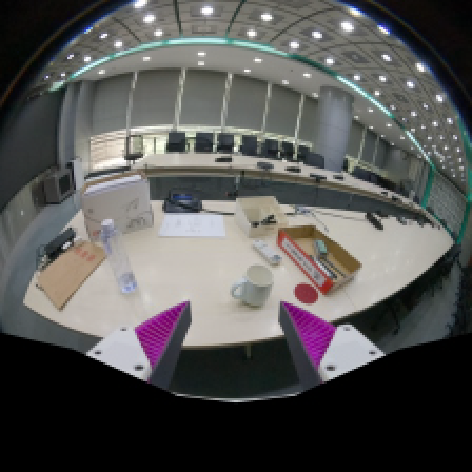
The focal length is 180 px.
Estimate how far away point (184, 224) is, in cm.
83.2
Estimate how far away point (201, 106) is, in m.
4.204
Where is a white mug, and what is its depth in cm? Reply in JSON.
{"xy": [253, 289], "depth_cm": 46.6}
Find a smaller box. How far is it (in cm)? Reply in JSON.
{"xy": [249, 209], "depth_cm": 86.4}
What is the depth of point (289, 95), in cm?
470.2
